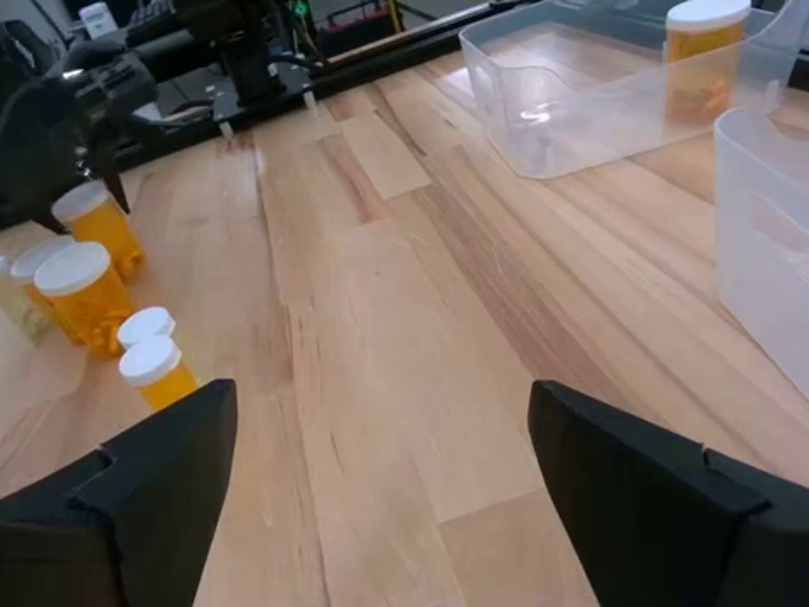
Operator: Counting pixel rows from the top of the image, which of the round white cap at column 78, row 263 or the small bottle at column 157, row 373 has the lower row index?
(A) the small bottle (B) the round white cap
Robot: B
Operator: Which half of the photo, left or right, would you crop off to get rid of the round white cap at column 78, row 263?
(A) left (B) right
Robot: A
